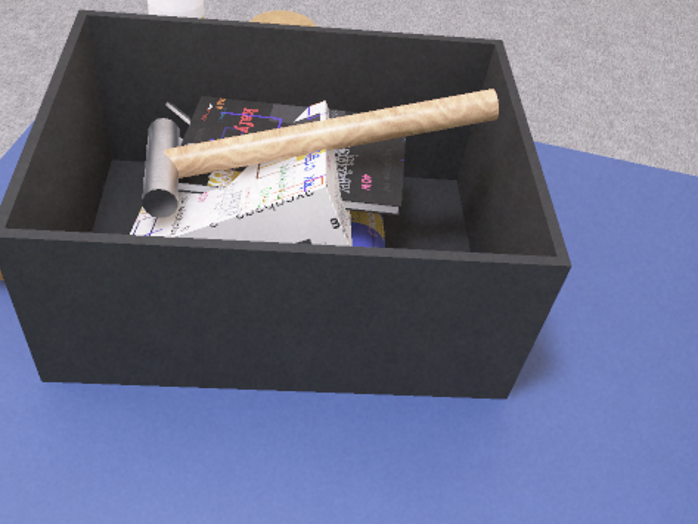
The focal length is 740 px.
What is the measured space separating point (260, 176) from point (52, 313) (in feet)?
0.64

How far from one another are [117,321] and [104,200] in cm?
24.9

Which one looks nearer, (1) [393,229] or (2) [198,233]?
(2) [198,233]

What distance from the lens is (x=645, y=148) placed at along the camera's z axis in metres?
2.40

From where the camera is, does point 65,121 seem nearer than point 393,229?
Yes

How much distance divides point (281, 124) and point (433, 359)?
0.847 ft

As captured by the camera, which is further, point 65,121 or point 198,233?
point 65,121

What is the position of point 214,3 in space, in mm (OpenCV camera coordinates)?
(-489, -935, 2750)

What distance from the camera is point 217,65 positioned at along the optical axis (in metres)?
0.73

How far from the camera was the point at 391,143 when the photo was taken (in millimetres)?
679

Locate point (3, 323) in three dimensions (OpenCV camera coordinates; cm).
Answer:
(-30.7, 5.5, 64.8)

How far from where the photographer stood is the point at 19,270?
0.51m

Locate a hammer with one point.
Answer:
[295,142]

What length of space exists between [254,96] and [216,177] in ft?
0.55

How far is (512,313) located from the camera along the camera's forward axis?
0.56m

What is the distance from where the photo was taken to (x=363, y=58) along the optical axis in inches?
28.92

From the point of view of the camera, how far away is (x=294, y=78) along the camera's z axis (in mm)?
748

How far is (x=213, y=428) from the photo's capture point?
1.960 feet
